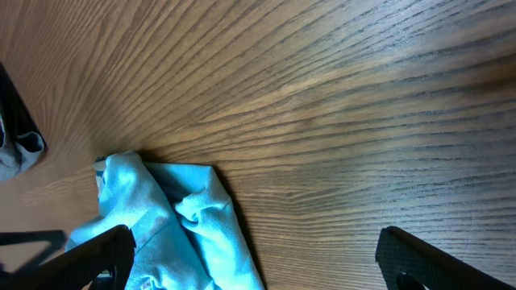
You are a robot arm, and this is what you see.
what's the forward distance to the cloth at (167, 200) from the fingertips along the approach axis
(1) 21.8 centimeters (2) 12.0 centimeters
2
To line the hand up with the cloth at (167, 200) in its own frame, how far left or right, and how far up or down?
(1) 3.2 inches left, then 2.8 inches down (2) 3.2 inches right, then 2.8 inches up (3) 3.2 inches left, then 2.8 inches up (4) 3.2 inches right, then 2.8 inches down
1
